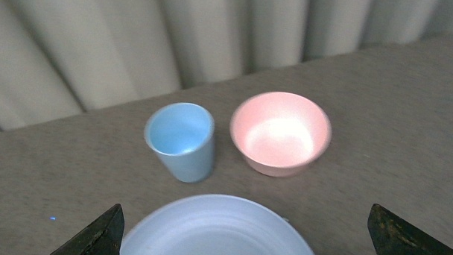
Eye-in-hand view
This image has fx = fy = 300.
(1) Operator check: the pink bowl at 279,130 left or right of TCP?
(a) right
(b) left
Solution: a
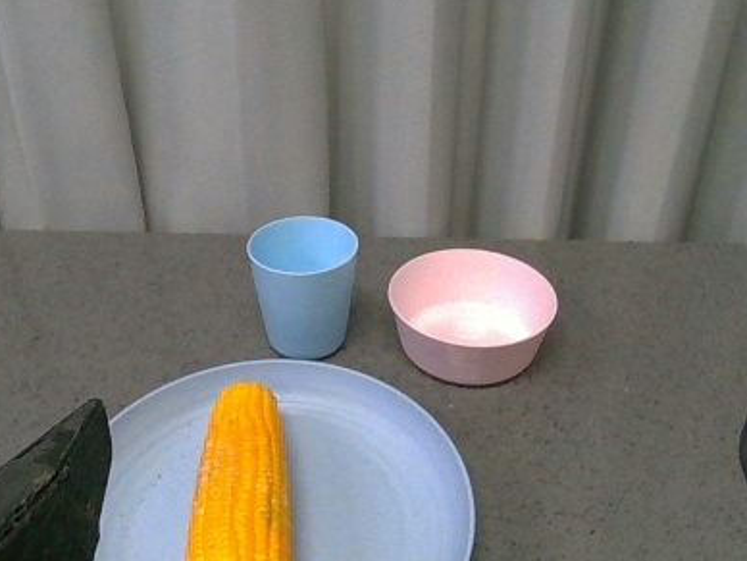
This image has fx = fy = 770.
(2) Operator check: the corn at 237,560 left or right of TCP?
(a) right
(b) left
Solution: b
